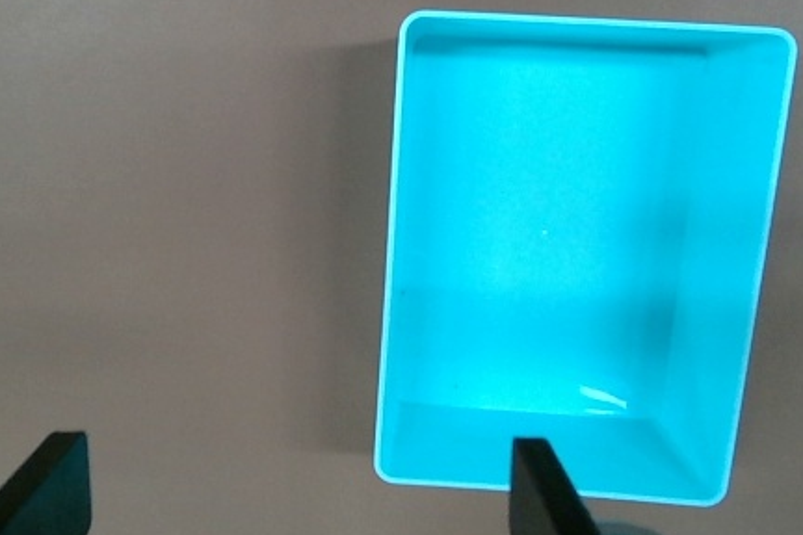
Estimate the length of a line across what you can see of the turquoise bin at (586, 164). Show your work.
Actual size: about 25.9 cm
Edges: (388, 246), (763, 267)
Size in pixels = sqrt((763 - 388)^2 + (267 - 246)^2) = 376 px
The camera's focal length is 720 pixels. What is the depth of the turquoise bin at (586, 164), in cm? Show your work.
Distance = focal length * actual size / size in pixels = 720 * 25.9 / 376 = 49.6 cm
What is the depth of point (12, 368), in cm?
60.7
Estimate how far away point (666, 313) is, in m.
0.561
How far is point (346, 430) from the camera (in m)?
0.598
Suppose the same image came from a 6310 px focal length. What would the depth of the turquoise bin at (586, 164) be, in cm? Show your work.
Distance = focal length * actual size / size in pixels = 6310 * 25.9 / 376 = 434.7 cm
